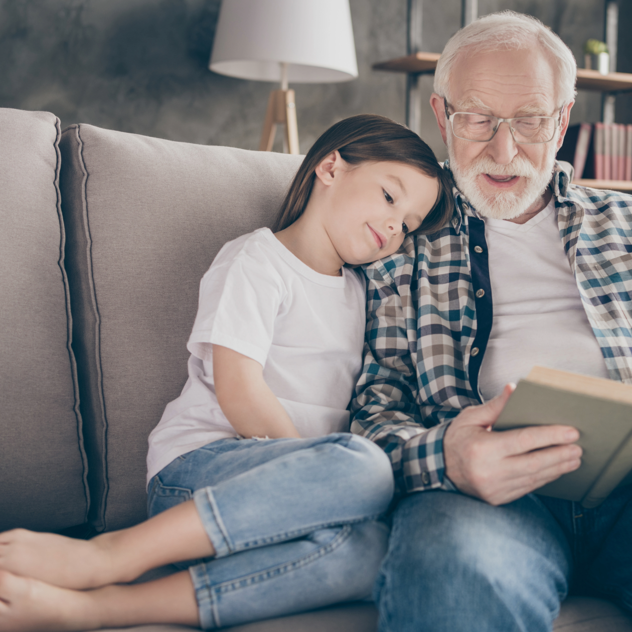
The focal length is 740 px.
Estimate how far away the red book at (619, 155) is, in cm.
317.0
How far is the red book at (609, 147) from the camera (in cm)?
314.5
